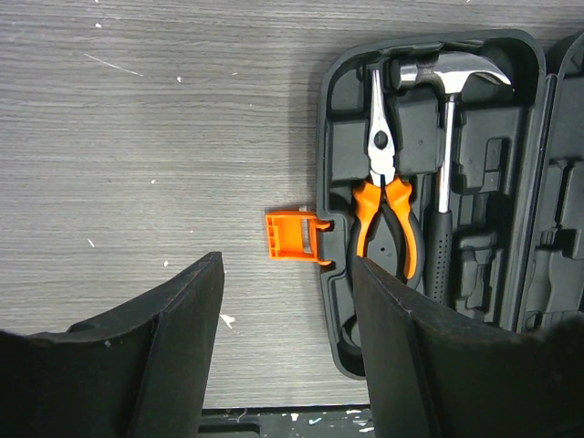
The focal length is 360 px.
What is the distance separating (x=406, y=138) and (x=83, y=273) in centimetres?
25.9

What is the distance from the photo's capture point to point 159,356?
7.8 cm

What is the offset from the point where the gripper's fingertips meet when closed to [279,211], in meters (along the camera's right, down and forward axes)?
(-0.007, -0.024, 0.119)

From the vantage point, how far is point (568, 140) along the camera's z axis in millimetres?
253

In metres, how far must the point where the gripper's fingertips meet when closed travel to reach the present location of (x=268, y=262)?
0.138

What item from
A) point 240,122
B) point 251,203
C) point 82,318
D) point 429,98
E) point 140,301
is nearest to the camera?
point 140,301

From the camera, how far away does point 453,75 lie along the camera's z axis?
0.732 feet

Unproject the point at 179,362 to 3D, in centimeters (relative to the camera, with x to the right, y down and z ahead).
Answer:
(-2.9, 3.6, 9.1)

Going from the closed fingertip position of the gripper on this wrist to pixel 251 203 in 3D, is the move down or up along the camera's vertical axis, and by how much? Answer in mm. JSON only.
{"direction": "up", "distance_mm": 29}

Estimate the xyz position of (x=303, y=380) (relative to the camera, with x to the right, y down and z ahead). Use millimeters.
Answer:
(10, 147, 330)

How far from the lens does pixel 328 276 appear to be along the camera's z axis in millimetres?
256

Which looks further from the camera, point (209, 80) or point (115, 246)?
point (115, 246)

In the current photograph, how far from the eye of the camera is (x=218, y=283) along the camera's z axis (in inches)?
5.47

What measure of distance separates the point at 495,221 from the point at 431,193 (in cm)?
5.3

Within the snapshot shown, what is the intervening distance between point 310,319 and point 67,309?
19.9 centimetres

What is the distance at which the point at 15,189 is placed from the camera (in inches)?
9.86

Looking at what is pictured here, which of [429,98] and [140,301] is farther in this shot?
[429,98]

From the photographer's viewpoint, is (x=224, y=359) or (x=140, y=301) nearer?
(x=140, y=301)

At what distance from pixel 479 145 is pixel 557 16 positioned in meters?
0.102

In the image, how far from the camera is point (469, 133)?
23.5cm

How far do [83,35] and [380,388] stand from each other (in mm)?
256

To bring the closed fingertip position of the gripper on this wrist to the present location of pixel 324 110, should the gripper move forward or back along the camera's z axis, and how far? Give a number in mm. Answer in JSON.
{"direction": "forward", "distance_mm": 67}

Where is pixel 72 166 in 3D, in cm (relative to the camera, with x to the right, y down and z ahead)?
(-15.4, -3.8, 24.8)

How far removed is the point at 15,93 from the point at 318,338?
0.288m

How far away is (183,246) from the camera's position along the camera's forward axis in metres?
0.275

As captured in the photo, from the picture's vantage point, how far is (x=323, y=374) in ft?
1.080

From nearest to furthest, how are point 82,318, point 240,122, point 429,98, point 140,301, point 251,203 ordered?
1. point 140,301
2. point 429,98
3. point 240,122
4. point 251,203
5. point 82,318
